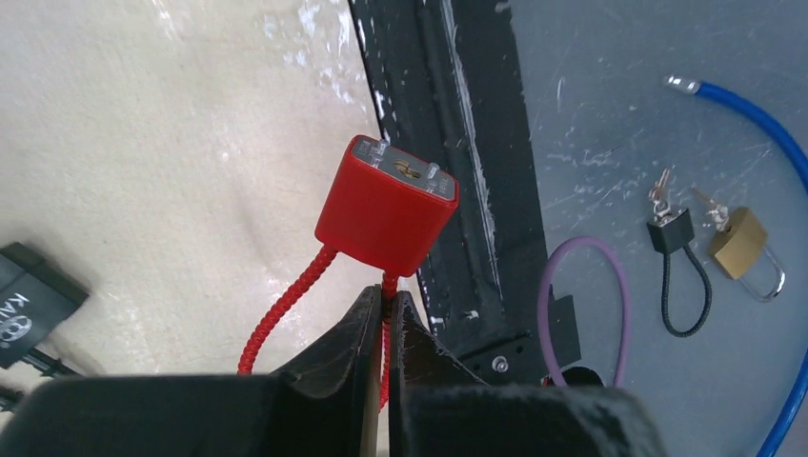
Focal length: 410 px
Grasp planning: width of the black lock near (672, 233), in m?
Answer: Around 0.035 m across.
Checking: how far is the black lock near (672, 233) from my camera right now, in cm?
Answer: Approximately 35.2 cm.
